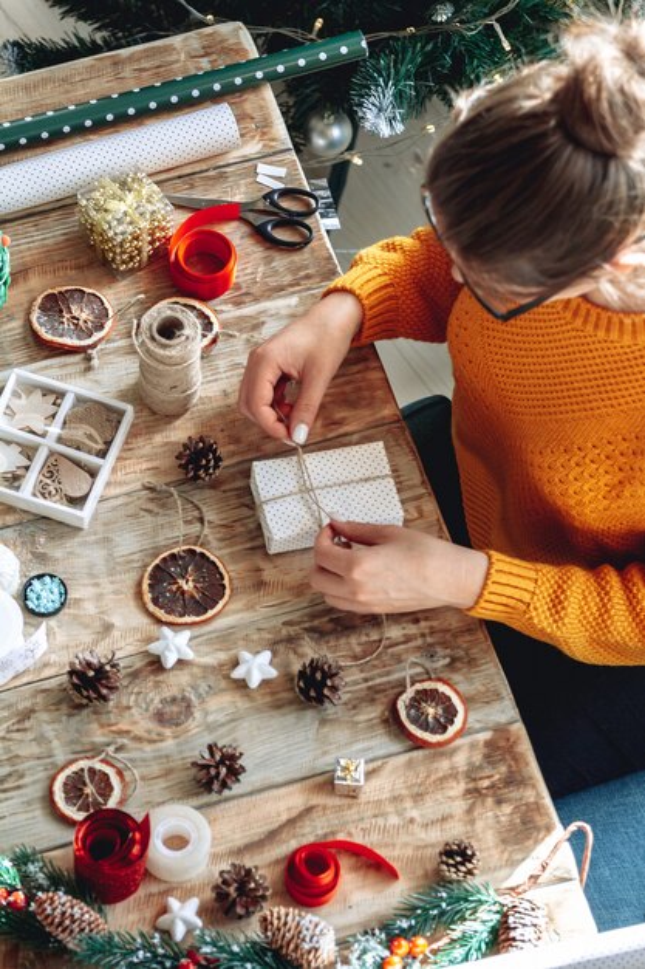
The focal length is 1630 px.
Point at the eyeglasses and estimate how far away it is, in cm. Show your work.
Pixel: (467, 285)
Endpoints: (421, 186), (518, 315)
Size in pixels = √((518 − 421)² + (315 − 186)²) = 161 px
Physical size ≈ 12.8 cm
Distance from the camera = focal length × physical size ÷ size in pixels = 1630 × 12.8 ÷ 161 = 129.6 cm
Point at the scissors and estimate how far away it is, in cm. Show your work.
Pixel: (265, 214)
Endpoints: (166, 197), (314, 214)
Size in pixels = √((314 − 166)² + (214 − 197)²) = 149 px
Physical size ≈ 14.7 cm
Distance from the camera = focal length × physical size ÷ size in pixels = 1630 × 14.7 ÷ 149 = 160.8 cm
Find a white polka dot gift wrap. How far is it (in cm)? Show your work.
Pixel: (333, 491)
Endpoints: (257, 508), (393, 479)
Size in pixels = √((393 − 257)² + (508 − 479)²) = 139 px
Physical size ≈ 12.6 cm
Distance from the camera = focal length × physical size ÷ size in pixels = 1630 × 12.6 ÷ 139 = 147.8 cm
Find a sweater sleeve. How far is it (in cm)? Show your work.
Pixel: (402, 288)
Endpoints: (325, 294), (450, 267)
Size in pixels = √((450 − 325)² + (294 − 267)²) = 128 px
Physical size ≈ 12.5 cm
Distance from the camera = focal length × physical size ÷ size in pixels = 1630 × 12.5 ÷ 128 = 159.2 cm
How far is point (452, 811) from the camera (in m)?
1.378
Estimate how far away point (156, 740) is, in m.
1.389
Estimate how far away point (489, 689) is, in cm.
142.3
